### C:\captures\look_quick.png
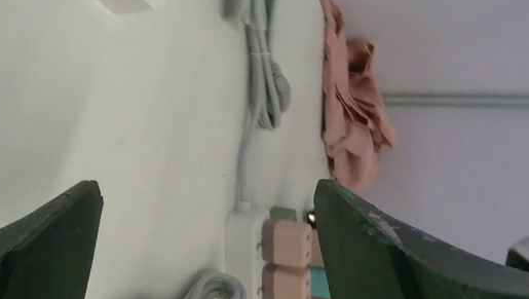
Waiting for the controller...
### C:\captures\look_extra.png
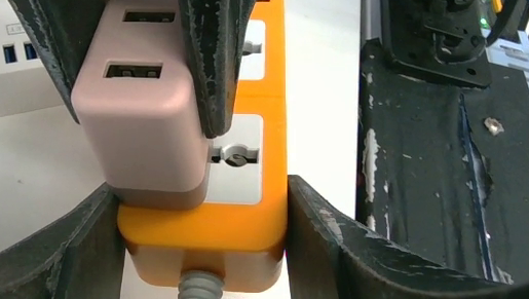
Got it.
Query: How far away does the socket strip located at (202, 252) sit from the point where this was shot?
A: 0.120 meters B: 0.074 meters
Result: A
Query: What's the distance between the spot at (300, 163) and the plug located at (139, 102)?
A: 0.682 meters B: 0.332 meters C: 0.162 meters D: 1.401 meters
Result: C
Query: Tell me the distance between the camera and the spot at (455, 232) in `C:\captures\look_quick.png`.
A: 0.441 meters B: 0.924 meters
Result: B
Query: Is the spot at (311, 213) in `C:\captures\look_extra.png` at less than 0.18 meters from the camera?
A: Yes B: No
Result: A
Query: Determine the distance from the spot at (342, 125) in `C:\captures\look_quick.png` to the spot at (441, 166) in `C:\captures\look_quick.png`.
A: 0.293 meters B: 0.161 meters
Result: A
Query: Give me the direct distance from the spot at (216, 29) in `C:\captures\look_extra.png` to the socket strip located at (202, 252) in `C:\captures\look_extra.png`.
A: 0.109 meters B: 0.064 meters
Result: B
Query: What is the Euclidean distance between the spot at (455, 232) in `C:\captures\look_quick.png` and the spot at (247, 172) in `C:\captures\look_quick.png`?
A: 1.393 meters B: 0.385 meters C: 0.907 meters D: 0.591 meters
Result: D
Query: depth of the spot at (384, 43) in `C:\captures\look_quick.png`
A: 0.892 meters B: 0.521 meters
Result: A
